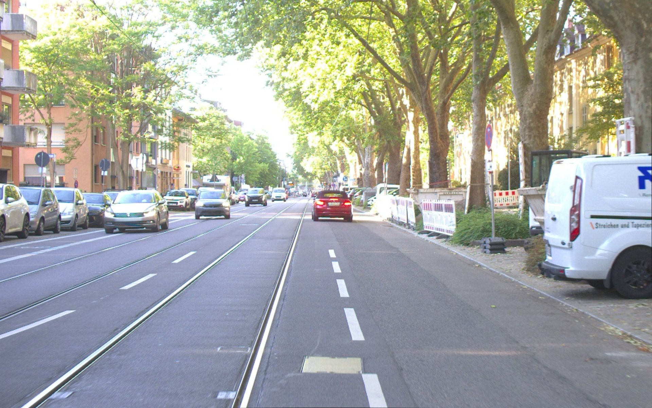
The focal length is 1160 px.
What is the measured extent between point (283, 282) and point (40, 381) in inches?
371

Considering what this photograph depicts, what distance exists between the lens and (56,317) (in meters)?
13.2

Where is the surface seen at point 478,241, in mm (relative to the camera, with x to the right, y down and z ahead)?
(3906, 1040, 29354)

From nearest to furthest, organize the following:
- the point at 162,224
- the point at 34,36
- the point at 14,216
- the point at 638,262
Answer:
the point at 638,262 → the point at 14,216 → the point at 162,224 → the point at 34,36

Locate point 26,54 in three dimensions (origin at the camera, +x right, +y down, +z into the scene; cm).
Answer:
(-1562, -757, 6123)

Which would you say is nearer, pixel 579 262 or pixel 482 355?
pixel 482 355

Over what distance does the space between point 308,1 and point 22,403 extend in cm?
4216

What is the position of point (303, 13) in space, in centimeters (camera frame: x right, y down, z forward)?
(-89, -792, 4993)

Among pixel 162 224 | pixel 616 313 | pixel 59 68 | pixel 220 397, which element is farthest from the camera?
pixel 59 68

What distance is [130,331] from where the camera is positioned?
471 inches

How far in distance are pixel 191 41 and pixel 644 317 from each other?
67.3m

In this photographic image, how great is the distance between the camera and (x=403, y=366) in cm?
984

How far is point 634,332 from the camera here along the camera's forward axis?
41.7 feet

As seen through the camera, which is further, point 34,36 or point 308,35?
point 34,36

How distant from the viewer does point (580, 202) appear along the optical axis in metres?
15.9

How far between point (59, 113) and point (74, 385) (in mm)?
67313

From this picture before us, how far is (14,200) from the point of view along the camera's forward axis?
33.3 meters

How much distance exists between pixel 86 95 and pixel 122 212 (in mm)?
32502

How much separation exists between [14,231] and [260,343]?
2311cm

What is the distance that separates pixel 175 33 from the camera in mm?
75742

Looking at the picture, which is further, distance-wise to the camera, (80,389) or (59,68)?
(59,68)

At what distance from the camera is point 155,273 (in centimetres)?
1957

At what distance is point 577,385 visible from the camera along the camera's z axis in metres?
9.47
